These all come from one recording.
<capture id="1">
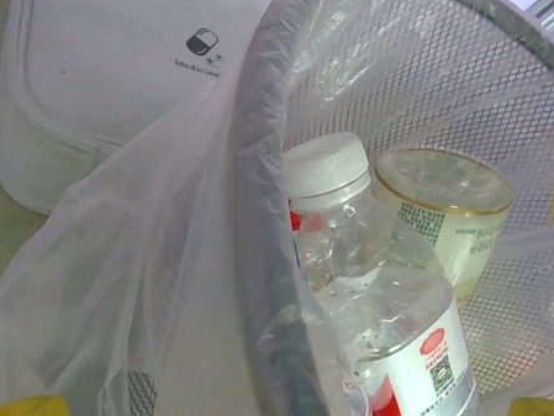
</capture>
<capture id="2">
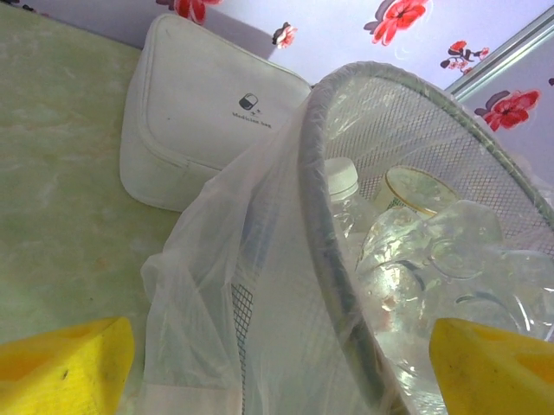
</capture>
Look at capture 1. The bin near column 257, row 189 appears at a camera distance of 73 mm.
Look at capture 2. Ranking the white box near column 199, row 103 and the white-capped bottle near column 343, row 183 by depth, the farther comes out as the white box.
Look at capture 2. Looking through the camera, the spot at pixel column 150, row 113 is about 330 mm away.
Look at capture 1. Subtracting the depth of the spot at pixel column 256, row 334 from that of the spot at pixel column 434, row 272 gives 127 mm.
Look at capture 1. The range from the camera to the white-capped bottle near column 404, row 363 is 173 mm.
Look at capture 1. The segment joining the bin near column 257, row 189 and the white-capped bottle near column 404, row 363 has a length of 127 mm.
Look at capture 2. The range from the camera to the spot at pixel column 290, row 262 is 113 mm.
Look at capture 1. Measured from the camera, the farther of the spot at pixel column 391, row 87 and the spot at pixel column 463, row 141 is the spot at pixel column 463, row 141.
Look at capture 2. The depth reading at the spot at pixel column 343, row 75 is 162 mm.
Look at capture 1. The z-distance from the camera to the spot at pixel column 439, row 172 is 223 mm.
